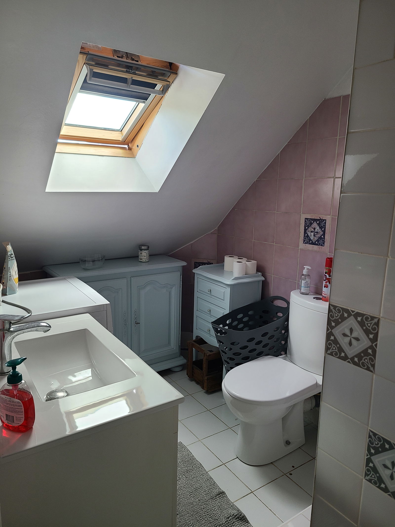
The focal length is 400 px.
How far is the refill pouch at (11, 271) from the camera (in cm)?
176.1
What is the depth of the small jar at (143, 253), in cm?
285.0
